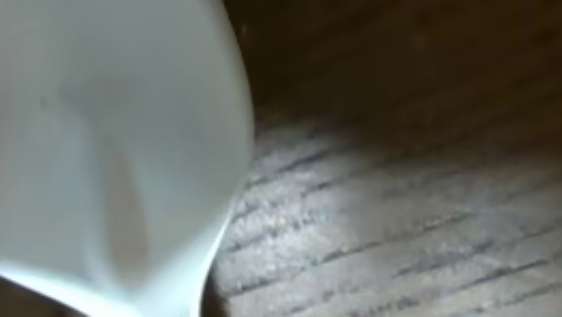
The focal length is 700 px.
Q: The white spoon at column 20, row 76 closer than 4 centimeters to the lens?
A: no
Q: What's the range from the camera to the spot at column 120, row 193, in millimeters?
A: It's about 77 millimeters away.
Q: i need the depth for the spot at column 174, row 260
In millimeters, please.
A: Roughly 83 millimeters from the viewpoint.
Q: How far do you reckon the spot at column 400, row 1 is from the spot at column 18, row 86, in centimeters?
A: I get 4 centimeters.
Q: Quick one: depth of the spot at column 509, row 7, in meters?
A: It's about 0.07 meters away.
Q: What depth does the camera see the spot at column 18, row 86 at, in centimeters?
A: Around 7 centimeters.
